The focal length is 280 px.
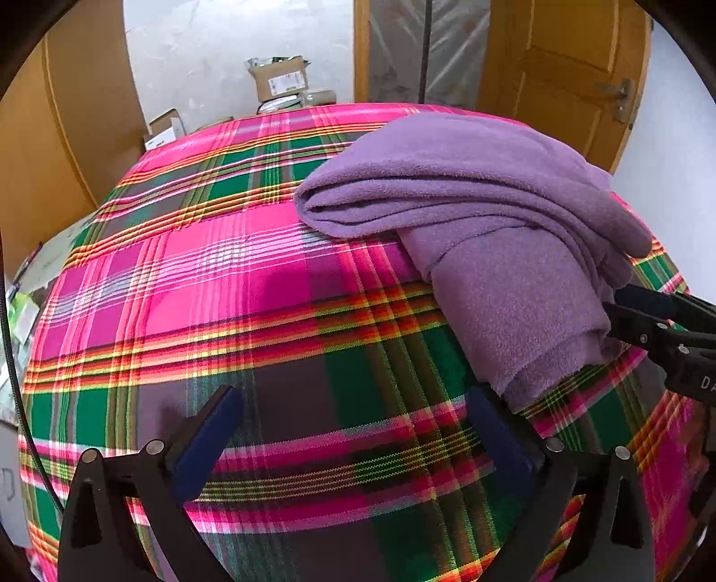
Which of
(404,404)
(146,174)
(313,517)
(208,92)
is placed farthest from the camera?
(208,92)

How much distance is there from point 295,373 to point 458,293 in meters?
0.083

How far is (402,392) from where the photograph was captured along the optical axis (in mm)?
121

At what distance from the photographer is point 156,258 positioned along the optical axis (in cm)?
16.7

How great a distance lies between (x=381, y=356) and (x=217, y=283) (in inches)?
4.18

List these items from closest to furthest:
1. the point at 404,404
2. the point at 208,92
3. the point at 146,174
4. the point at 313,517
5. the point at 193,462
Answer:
the point at 193,462
the point at 313,517
the point at 404,404
the point at 146,174
the point at 208,92

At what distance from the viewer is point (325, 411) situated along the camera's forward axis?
11.7 cm

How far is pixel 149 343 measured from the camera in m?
0.130

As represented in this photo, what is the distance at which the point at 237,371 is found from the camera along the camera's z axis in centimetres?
12.5

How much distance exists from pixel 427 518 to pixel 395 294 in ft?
0.374

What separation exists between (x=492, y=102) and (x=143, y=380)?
1.733 metres

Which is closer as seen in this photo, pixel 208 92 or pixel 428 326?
pixel 428 326

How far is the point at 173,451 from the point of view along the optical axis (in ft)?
0.209

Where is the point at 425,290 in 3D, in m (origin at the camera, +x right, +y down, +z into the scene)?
(0.039, -0.009, 0.153)

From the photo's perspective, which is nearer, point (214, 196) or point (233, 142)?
point (214, 196)

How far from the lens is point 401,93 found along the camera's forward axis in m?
1.140

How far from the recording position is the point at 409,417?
115 millimetres

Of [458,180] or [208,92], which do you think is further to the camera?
[208,92]

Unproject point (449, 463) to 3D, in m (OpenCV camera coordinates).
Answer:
(0.041, 0.068, 0.102)

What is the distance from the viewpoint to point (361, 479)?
10.0 centimetres

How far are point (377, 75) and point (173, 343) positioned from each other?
149.5 cm

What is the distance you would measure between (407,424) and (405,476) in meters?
0.023

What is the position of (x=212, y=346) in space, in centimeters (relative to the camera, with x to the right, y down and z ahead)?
(-7.6, 2.1, 13.1)
